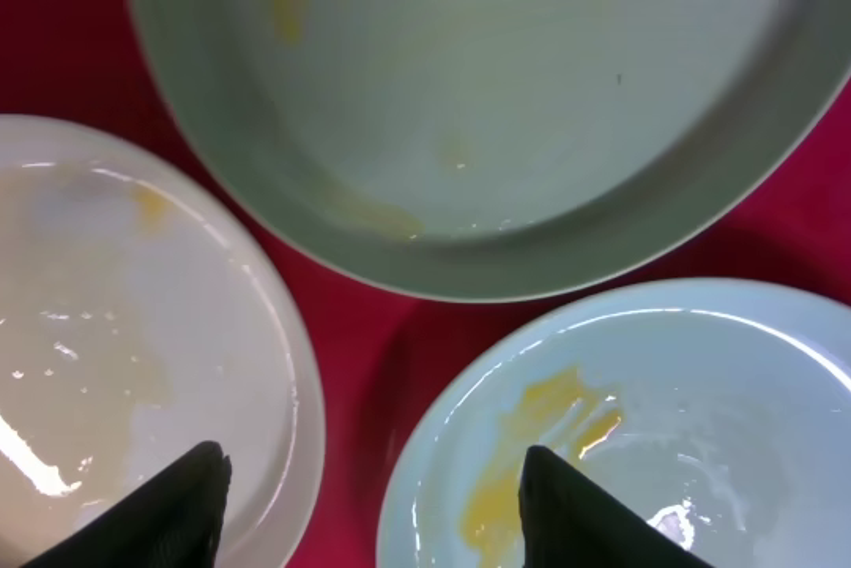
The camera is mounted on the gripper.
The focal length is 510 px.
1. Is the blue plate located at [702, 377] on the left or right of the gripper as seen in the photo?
right
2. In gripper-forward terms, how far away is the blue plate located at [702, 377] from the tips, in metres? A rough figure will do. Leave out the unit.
0.07
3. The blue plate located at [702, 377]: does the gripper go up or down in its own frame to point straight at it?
down
